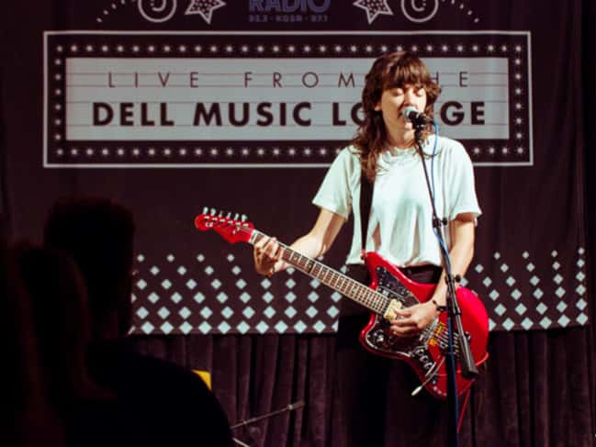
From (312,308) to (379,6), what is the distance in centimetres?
164

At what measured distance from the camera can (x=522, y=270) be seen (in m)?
8.49

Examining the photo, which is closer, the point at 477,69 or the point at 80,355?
the point at 80,355

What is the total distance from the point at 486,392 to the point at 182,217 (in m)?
1.83

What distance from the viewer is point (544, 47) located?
8.73 m

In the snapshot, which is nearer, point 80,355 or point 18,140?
point 80,355

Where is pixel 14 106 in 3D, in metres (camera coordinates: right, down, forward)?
(-1.46, -0.60, 8.59)

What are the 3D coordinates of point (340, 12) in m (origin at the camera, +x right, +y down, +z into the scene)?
(0.22, -1.10, 8.72)

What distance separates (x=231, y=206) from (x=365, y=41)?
111cm

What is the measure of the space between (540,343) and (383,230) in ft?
8.34

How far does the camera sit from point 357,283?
632cm

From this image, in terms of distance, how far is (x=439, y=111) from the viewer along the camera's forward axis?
8577 mm

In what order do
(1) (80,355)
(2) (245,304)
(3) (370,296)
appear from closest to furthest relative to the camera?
(1) (80,355)
(3) (370,296)
(2) (245,304)

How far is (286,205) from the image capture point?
8.51 metres

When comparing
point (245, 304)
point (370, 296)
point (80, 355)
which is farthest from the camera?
point (245, 304)

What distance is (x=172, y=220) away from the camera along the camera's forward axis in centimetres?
851

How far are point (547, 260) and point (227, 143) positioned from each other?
175 cm

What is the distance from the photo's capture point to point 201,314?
331 inches

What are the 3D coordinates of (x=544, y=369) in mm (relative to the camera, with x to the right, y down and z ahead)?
(1271, 754, 8639)

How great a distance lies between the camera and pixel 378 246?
640 centimetres

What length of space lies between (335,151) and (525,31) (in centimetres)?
119

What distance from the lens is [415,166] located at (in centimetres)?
647

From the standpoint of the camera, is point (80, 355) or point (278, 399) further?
point (278, 399)
